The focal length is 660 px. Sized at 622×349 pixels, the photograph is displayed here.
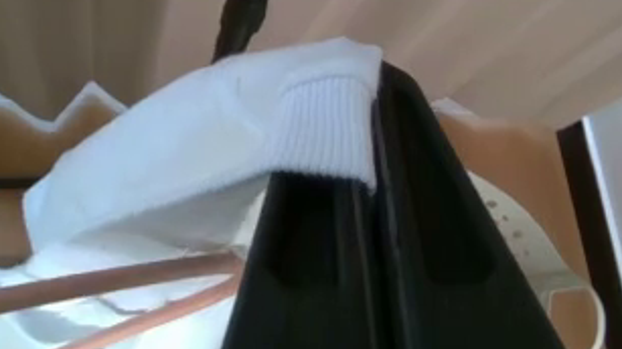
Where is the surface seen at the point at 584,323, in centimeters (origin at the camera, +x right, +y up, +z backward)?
(52.6, -28.5, -129.5)

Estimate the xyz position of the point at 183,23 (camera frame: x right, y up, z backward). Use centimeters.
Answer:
(-17.4, 20.4, -86.1)

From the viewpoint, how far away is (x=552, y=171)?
154.3 cm

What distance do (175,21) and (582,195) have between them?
3.520 feet

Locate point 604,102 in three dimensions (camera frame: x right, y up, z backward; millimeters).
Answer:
(592, 147, -1313)

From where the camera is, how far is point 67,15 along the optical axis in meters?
0.926

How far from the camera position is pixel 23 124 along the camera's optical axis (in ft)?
3.968

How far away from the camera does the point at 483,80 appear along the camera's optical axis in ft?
3.883

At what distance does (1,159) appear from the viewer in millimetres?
1179

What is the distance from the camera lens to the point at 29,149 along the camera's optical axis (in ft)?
3.945

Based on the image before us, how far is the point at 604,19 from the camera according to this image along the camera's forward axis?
0.956 m

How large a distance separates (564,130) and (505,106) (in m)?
0.313

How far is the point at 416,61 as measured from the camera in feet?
3.538

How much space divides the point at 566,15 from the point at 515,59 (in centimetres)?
16.7

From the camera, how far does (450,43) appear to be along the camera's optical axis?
1023mm
